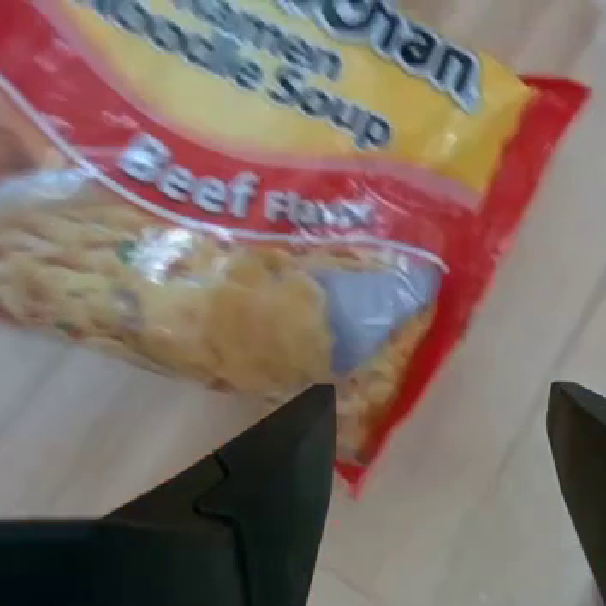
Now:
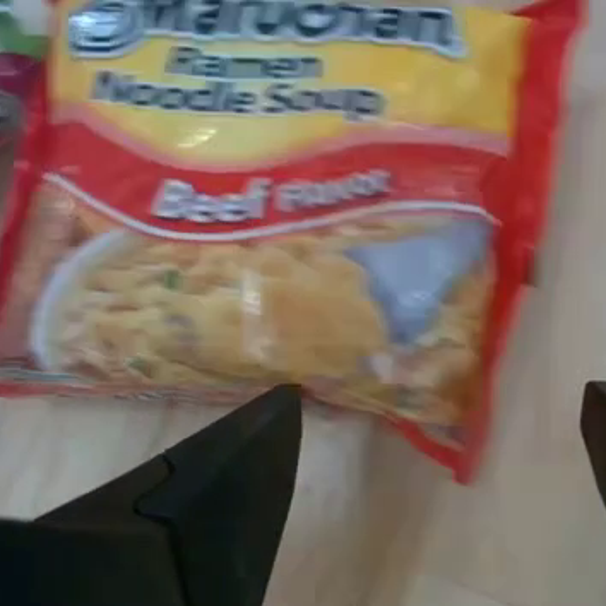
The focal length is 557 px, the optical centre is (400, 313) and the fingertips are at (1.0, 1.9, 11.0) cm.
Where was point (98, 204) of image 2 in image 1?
[49, 130]
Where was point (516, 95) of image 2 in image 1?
[501, 158]
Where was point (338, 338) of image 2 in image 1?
[287, 358]
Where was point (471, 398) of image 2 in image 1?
[381, 428]
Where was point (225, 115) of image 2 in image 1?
[224, 81]
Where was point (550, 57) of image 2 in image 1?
[541, 134]
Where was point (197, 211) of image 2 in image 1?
[170, 183]
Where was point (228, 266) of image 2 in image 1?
[195, 258]
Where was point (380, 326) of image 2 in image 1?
[328, 354]
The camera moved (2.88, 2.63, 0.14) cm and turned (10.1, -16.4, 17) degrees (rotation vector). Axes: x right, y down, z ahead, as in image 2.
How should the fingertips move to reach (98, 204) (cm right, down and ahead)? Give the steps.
Match in image 1: (49, 130)
Lens distortion: small
Corrected for the turn = (49, 130) rotated by (-10.1, 16.4, -17) degrees = (228, 320)
Parallax in x = 228 − 98 = 130 px
Pixels from centre = 228 − 400 = -172 px
Depth = (focal length × move right − pixels from centre × move ahead) ÷ parallax = (557 × 2.88 − (-172) × 0.14) ÷ 130 = (1604.16 − (-24.08)) ÷ 130 = 1628.24 ÷ 130 = 12.5 cm
Right of the camera = (x − centre x) × depth ÷ focal length = (98 − 400) × 12.5 ÷ 557 = -6.8 cm
Down from the camera = (y − centre y) × depth ÷ focal length = (204 − 313) × 12.5 ÷ 557 = -2.4 cm
Offset = (right, down, depth) − fingertips = (-6.8, -2.4, 12.5) − (1.0, 1.9, 11.0) = (-7.8, -4.3, 1.5) cm
Between the fingers? no
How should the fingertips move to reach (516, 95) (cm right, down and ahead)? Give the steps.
Match in image 1: (501, 158)
Lens distortion: small
Corrected for the turn = (501, 158) rotated by (-10.1, 16.4, -17) degrees = (630, 203)
Parallax in x = 630 − 516 = 114 px
Pixels from centre = 630 − 400 = 230 px
Depth = (focal length × move right − pixels from centre × move ahead) ÷ parallax = (557 × 2.88 − 230 × 0.14) ÷ 114 = (1604.16 − 32.2) ÷ 114 = 1571.96 ÷ 114 = 13.8 cm
Right of the camera = (x − centre x) × depth ÷ focal length = (516 − 400) × 13.8 ÷ 557 = 2.9 cm
Down from the camera = (y − centre y) × depth ÷ focal length = (95 − 313) × 13.8 ÷ 557 = -5.4 cm
Offset = (right, down, depth) − fingertips = (2.9, -5.4, 13.8) − (1.0, 1.9, 11.0) = (1.9, -7.3, 2.8) cm
Between the fingers? no
